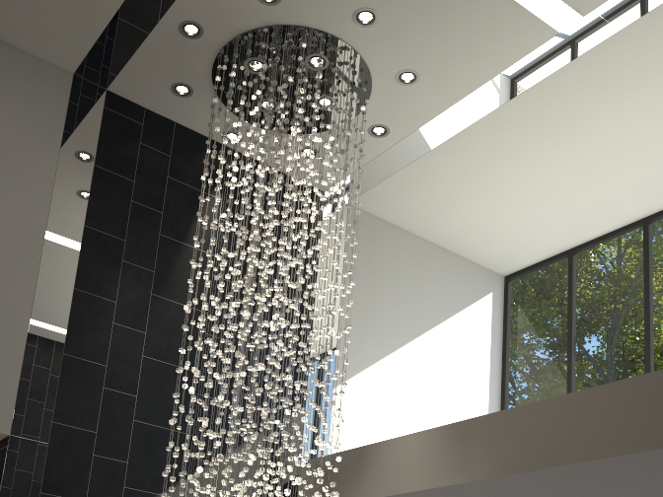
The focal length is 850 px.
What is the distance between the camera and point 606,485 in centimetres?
600

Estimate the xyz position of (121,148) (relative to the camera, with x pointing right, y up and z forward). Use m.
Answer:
(-1.79, 0.83, 7.53)

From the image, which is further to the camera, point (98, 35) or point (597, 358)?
point (597, 358)

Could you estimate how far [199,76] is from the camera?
7446 mm

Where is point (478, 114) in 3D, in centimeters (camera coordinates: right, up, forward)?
(120, 106, 769)

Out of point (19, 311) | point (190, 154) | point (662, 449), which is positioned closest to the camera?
point (662, 449)

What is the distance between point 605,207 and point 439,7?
3.12 meters

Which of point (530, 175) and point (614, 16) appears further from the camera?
point (530, 175)

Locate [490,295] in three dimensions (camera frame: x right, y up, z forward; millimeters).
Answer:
(1789, -545, 9911)

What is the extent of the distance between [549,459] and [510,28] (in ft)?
10.3

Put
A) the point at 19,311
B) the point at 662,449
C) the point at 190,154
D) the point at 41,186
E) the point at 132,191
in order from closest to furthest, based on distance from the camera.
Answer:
1. the point at 662,449
2. the point at 19,311
3. the point at 41,186
4. the point at 132,191
5. the point at 190,154

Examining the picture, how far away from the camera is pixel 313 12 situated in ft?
22.2

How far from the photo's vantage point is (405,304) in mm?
9034

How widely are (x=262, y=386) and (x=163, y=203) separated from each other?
1802 mm

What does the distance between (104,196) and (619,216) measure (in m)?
4.98

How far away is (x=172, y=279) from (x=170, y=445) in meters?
1.98

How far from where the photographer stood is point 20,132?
6991 mm

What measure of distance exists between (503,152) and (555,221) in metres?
1.33

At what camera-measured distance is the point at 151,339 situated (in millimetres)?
7036

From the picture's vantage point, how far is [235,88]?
24.7 feet

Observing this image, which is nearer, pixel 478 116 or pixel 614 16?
pixel 614 16

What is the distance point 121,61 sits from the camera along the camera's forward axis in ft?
24.1

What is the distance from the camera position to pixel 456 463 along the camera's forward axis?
6.39 metres
